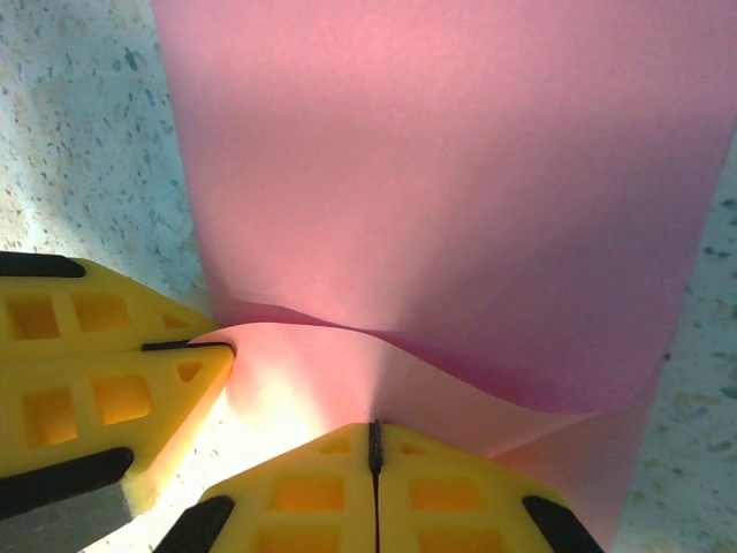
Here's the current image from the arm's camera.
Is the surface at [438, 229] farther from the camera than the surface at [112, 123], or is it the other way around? The surface at [112, 123] is farther.
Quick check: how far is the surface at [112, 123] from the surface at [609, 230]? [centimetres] Around 11.6 cm, point to point.
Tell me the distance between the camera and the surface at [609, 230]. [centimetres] 6.1 cm or so.
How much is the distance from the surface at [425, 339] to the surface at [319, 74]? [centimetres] The distance is about 5.0 cm.
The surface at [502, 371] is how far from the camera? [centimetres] Estimated at 7.6 cm.
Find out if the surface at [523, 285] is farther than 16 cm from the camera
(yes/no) No.
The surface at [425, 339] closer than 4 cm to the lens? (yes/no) No.
